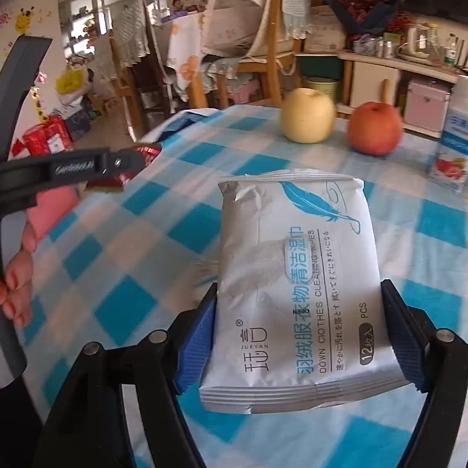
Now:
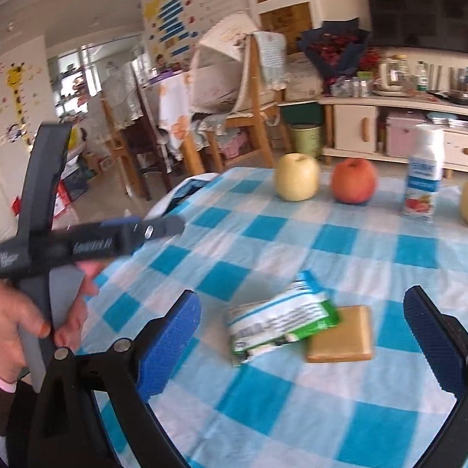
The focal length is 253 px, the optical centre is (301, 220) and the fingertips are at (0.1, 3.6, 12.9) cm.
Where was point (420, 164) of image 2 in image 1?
[461, 119]
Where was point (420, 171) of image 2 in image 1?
[459, 129]
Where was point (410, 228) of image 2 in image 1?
[437, 193]
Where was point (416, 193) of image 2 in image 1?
[449, 154]
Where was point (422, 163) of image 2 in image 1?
[463, 119]
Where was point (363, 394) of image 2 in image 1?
[362, 407]
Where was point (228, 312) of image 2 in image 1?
[196, 269]
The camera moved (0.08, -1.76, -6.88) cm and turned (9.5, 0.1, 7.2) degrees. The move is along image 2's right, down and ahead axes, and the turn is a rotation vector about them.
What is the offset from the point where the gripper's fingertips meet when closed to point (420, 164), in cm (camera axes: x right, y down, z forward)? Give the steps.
Same point in image 1: (461, 119)
Lens distortion: too large to triangulate
Depth ≈ 30.3 cm
Right of the camera ≈ 15.8 cm
Down from the camera ≈ -7.4 cm
Offset = (right, down, depth) - fingertips = (15.8, -7.4, 30.3) - (0.1, 3.6, 12.9) = (15.7, -11.0, 17.4) cm
Between the fingers? no
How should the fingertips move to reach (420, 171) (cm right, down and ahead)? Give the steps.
Same point in image 1: (459, 129)
Lens distortion: too large to triangulate
Depth ≈ 30.9 cm
Right of the camera ≈ 16.0 cm
Down from the camera ≈ -6.5 cm
Offset = (right, down, depth) - fingertips = (16.0, -6.5, 30.9) - (0.1, 3.6, 12.9) = (15.9, -10.1, 18.0) cm
Between the fingers? no
